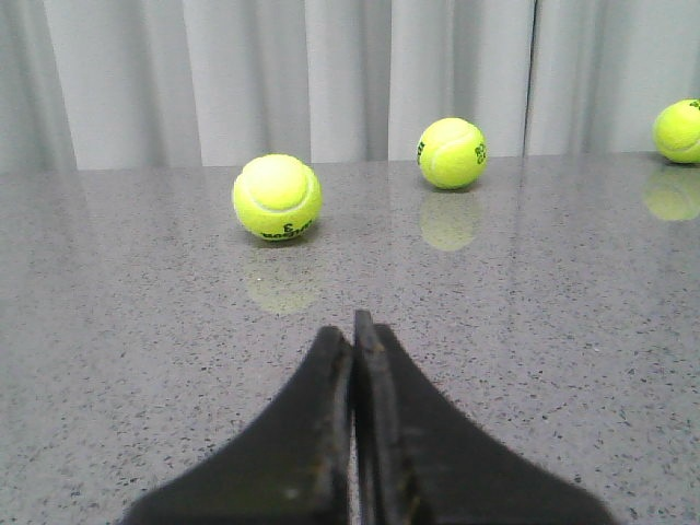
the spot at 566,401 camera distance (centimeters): 23.6
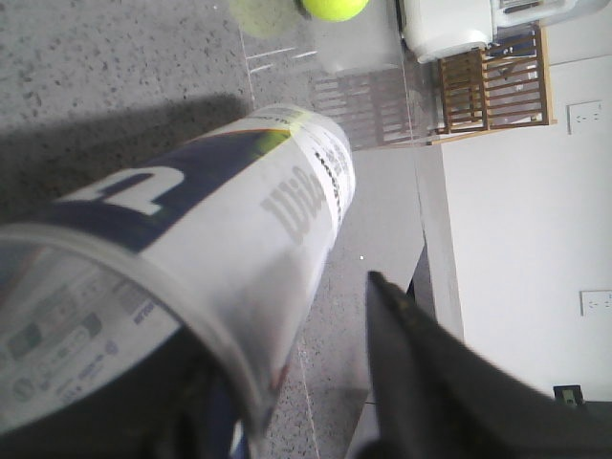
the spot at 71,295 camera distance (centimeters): 13.3
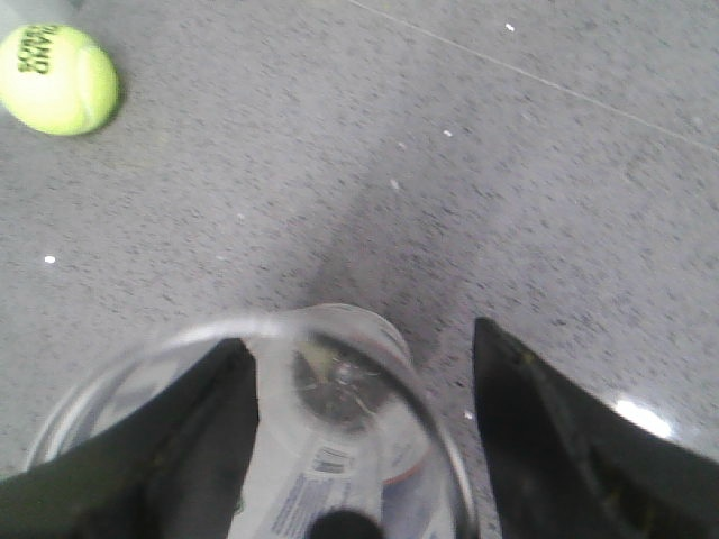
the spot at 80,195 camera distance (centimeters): 37.3
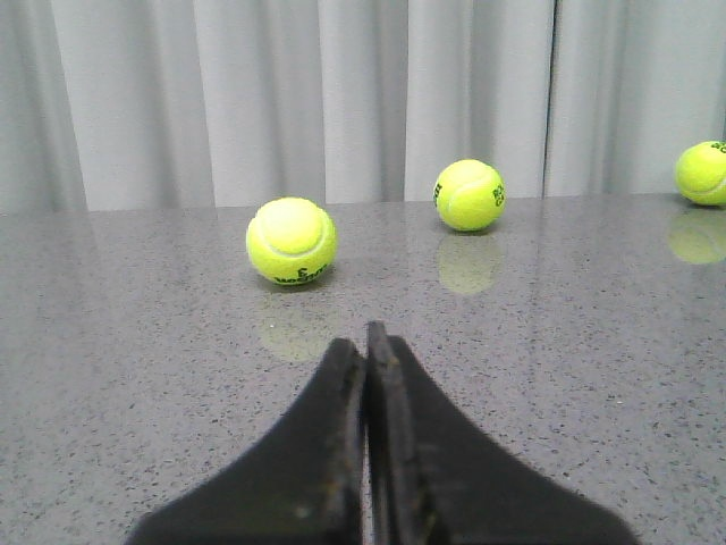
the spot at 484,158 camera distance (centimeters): 67.1
